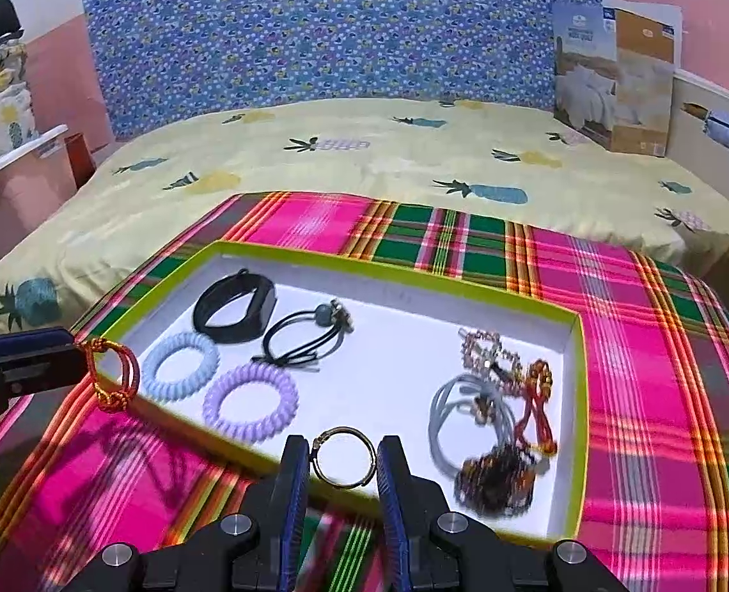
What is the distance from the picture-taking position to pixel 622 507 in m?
0.151

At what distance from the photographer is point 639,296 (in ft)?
0.955

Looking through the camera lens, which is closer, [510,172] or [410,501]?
[410,501]

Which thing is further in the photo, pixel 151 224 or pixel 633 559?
pixel 151 224

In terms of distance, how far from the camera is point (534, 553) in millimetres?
64

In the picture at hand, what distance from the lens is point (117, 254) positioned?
20.39 inches

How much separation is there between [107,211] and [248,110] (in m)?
0.783

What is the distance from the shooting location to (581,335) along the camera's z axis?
20.8cm

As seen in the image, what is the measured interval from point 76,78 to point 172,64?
39.2 cm

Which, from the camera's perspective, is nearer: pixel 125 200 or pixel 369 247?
pixel 369 247

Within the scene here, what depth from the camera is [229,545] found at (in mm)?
64

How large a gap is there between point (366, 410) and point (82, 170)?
140.7 cm

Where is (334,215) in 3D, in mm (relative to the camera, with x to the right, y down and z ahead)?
(-31, -84, 402)

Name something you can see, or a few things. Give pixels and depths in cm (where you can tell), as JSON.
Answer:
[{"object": "gold ring", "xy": [343, 455]}, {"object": "pineapple sheet", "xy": [343, 157], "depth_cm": 82.1}, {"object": "bed", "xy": [374, 157], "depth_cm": 81.7}, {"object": "purple coil hair tie", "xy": [249, 403]}, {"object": "plaid cloth", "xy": [662, 369], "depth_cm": 22.5}]

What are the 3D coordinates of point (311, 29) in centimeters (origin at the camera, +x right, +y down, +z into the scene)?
(-16.4, -93.9, 113.7)

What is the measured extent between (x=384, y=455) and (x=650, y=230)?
733 mm

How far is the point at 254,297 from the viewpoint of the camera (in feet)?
0.860

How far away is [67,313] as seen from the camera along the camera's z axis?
0.501 meters
